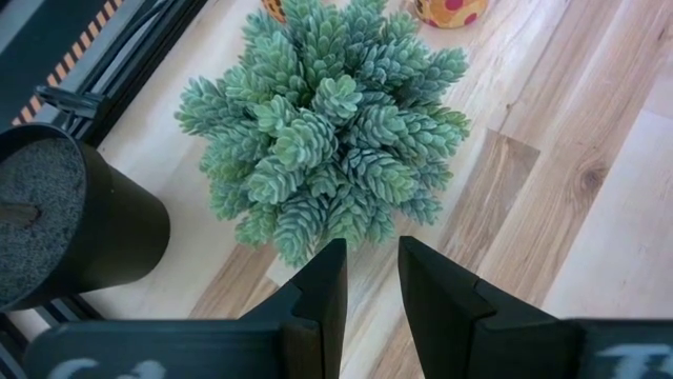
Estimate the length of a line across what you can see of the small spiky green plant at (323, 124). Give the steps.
Real size ≈ 14.0 cm
Edge pixels: (204, 172), (466, 68)
Apparent size = √((466 - 204)² + (172 - 68)²) = 282 px
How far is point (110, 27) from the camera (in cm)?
35.0
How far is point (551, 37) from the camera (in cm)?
27.0
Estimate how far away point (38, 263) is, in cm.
21.2
